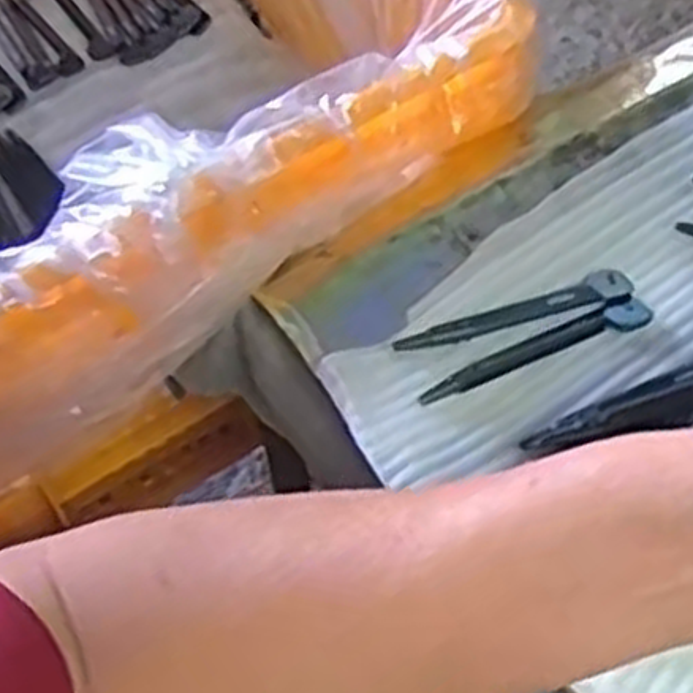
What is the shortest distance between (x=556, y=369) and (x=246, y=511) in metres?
0.163

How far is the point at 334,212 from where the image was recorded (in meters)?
0.499

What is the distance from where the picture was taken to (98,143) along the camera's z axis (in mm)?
482

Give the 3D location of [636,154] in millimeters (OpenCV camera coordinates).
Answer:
(125, -84, 500)

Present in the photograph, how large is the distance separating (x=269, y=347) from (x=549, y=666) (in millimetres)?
194

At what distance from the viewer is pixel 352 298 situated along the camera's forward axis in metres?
0.462

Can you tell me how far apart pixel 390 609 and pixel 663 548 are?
0.070 meters

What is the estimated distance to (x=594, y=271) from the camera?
1.537ft

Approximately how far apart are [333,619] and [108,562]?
0.067 m

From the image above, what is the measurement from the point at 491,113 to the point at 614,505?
255 millimetres

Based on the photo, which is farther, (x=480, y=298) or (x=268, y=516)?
(x=480, y=298)

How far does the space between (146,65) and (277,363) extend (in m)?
0.318

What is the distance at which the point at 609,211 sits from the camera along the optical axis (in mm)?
484

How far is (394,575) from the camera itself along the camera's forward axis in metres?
0.305

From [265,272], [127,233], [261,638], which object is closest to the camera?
[261,638]

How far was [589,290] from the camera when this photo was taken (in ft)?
1.519

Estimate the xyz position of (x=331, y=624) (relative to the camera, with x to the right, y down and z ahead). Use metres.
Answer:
(-0.004, 0.070, 0.302)

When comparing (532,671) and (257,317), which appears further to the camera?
(257,317)

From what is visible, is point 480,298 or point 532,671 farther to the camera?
point 480,298

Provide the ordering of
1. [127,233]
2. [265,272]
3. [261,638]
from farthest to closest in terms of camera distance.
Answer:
1. [265,272]
2. [127,233]
3. [261,638]

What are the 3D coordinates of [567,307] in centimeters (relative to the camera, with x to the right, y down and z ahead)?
(8.7, -1.6, 45.9)

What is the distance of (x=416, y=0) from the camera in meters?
0.545

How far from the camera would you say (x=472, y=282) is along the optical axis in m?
0.464
